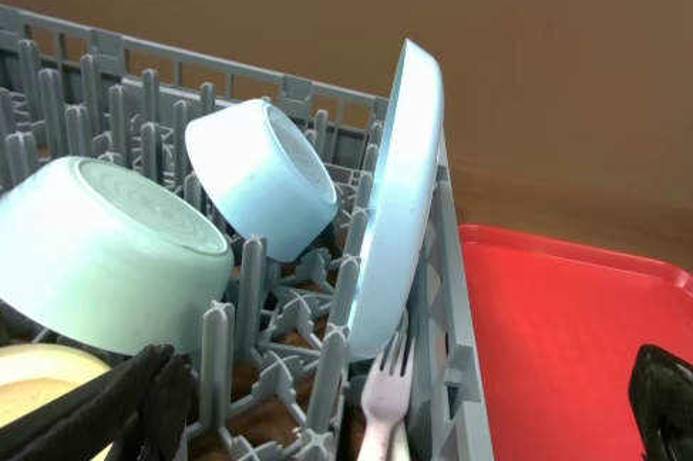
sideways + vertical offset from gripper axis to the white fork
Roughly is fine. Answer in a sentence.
The planar move that aligns the end effector with the white fork is 13 millimetres to the left and 125 millimetres down.
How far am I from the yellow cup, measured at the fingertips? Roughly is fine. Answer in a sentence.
Right now, the yellow cup is 167 millimetres from the gripper tips.
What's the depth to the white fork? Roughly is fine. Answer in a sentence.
The white fork has a depth from the camera of 252 millimetres.
